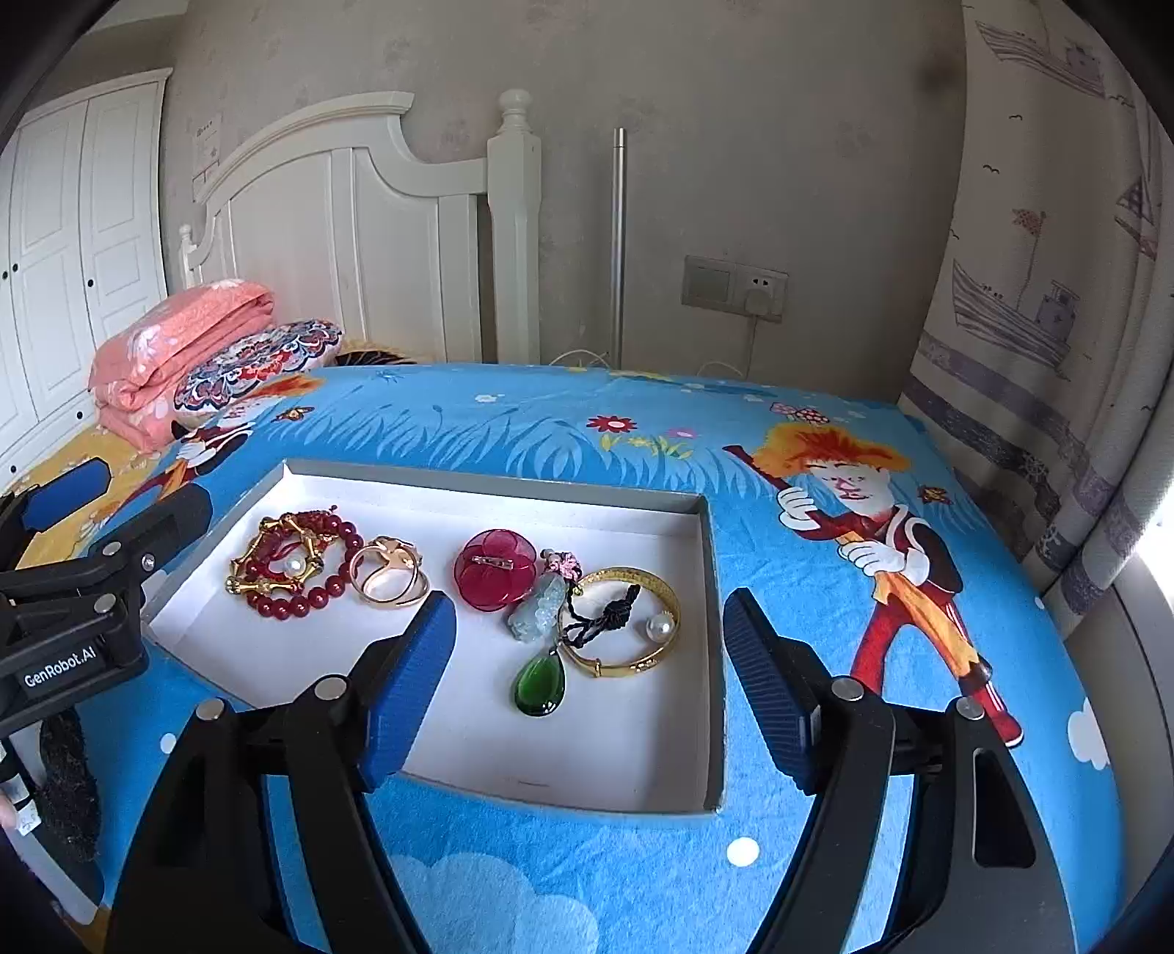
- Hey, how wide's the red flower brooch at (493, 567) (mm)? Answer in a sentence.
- The estimated width of the red flower brooch at (493, 567) is 44 mm.
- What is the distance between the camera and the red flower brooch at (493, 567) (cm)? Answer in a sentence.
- The camera sees the red flower brooch at (493, 567) at a depth of 20.9 cm.
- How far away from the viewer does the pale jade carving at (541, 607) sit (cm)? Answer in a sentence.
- The camera is separated from the pale jade carving at (541, 607) by 19.9 cm.
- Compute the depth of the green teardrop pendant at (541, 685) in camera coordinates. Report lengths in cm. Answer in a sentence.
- The distance from the camera to the green teardrop pendant at (541, 685) is 17.5 cm.
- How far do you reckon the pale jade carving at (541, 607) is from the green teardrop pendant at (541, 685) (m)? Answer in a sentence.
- The straight-line distance between the pale jade carving at (541, 607) and the green teardrop pendant at (541, 685) is 0.037 m.
